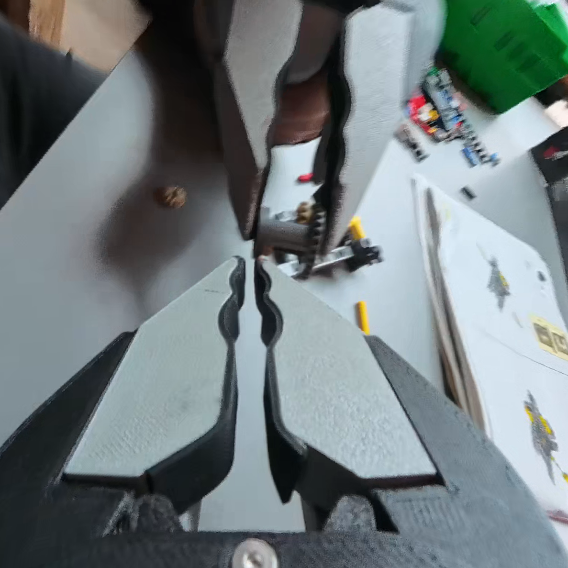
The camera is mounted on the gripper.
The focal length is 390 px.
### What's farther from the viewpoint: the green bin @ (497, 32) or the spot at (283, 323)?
The green bin @ (497, 32)

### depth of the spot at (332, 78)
~0.159 m

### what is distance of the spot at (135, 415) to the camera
~0.071 m

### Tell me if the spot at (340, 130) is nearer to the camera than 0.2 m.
Yes

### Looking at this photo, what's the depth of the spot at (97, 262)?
~0.162 m

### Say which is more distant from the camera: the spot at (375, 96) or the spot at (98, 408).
The spot at (375, 96)

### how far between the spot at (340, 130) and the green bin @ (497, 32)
~0.510 m

